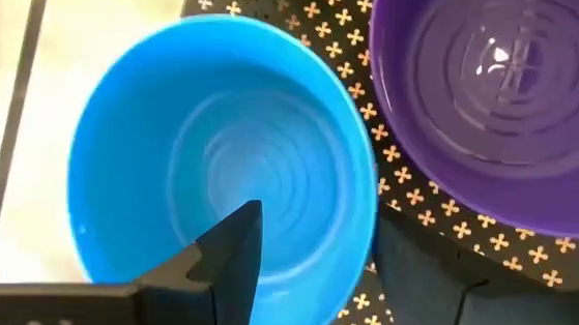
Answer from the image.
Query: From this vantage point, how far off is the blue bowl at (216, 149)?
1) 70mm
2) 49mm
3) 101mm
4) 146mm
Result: 4
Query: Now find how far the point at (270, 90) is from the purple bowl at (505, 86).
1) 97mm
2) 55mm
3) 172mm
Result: 1
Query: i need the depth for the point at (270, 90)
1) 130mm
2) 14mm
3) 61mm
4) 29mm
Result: 1
